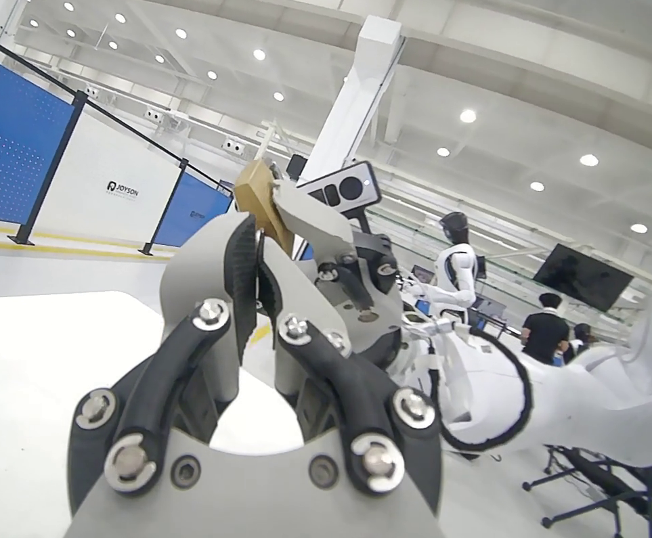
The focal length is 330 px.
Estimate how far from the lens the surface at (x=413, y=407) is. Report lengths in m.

~0.076 metres.

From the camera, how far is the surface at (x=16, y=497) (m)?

~0.205 metres.

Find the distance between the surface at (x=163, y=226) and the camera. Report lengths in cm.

~337.9 centimetres.

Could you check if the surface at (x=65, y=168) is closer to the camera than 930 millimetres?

No.

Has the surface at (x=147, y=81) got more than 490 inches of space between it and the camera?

No.

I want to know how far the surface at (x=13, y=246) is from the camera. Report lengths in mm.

~1709 millimetres.

